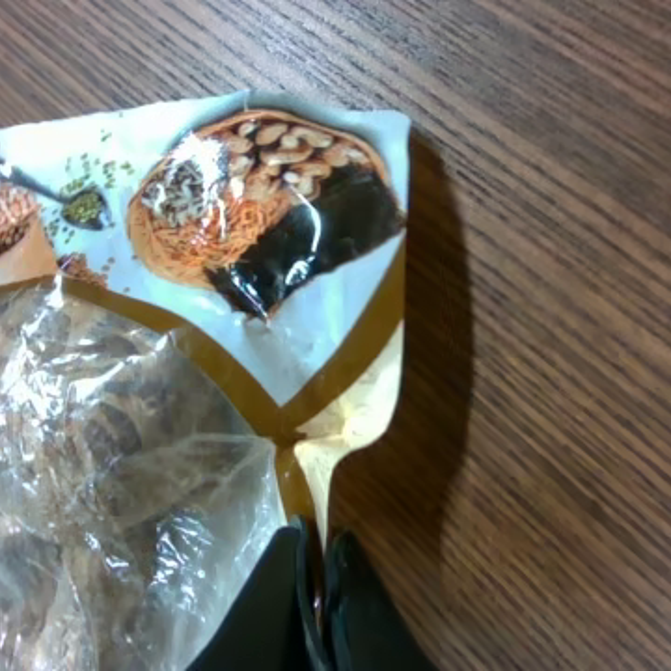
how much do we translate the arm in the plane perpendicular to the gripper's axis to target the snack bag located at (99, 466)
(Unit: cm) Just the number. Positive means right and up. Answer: [-3.5, 1.0]
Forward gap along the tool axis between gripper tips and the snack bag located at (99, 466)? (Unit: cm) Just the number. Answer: 0.9
